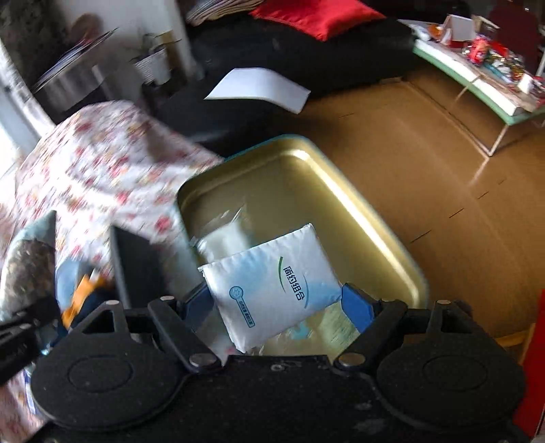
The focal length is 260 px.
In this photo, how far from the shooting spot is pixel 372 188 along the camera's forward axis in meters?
0.745

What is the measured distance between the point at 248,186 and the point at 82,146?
393 mm

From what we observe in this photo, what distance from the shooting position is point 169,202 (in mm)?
325

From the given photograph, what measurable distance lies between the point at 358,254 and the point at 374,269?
0.025m

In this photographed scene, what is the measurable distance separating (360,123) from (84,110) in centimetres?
92.9

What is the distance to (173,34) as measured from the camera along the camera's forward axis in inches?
29.77

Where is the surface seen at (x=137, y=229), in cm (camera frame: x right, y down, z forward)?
(-19.0, 0.6, 30.8)

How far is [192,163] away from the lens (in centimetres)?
47.1

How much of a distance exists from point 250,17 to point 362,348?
1162 millimetres

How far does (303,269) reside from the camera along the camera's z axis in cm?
13.8

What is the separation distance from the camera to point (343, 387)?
0.051 metres

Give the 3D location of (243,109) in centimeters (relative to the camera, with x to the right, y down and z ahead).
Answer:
(-8.1, -27.8, 56.1)

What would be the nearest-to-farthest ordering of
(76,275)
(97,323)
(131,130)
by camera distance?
(97,323), (76,275), (131,130)

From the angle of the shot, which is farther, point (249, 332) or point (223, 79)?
point (223, 79)

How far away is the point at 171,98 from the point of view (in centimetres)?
63.9

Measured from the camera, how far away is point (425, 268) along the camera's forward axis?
23.78 inches

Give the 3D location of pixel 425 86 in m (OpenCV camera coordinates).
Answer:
(0.761, -0.718, 1.002)

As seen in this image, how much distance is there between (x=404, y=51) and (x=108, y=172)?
123.5 centimetres

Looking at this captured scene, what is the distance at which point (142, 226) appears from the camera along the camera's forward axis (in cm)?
31.1

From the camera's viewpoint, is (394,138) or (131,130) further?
(394,138)

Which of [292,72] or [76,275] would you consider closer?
[76,275]

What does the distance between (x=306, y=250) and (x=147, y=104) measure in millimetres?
1067

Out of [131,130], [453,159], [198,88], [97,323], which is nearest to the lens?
[97,323]
